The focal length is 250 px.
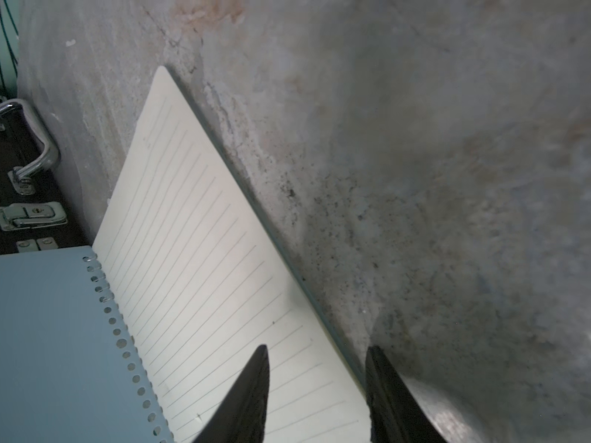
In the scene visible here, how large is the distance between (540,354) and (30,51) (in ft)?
1.545

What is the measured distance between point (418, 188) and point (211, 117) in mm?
111

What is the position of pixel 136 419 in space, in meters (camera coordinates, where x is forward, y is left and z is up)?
(0.195, 0.117, -0.136)

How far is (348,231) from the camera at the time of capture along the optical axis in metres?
0.099

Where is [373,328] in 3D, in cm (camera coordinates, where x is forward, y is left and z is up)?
(9.8, -3.1, -4.0)

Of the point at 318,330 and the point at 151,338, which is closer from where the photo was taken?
the point at 318,330

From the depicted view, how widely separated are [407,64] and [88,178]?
0.279 metres

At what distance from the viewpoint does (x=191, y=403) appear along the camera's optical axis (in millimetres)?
183

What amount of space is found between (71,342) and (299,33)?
249 millimetres

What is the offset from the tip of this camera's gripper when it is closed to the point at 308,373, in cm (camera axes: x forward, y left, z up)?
(2.2, 0.2, -1.7)

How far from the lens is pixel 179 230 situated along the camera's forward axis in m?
0.165

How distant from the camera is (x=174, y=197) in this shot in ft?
0.538

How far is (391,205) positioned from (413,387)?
6.4 centimetres

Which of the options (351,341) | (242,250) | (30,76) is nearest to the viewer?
(351,341)

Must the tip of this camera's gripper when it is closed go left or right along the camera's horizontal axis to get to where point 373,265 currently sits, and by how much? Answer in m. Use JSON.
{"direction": "right", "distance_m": 0.023}

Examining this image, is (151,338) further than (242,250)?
Yes

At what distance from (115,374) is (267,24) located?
245 millimetres

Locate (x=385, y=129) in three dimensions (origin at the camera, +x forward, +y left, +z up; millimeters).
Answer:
(87, -32, 31)

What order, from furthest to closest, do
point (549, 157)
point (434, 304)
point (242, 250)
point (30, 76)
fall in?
1. point (30, 76)
2. point (242, 250)
3. point (434, 304)
4. point (549, 157)

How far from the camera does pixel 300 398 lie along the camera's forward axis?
123mm

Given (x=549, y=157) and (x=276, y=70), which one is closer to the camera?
(x=549, y=157)

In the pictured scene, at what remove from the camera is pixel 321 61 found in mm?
98

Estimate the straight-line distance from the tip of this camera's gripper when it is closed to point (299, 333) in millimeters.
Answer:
24

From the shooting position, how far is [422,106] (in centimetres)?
7.9

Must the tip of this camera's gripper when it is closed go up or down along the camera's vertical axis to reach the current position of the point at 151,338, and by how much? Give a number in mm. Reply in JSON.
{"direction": "down", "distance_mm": 36}

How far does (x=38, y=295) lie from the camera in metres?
0.205

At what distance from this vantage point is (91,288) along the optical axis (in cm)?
22.7
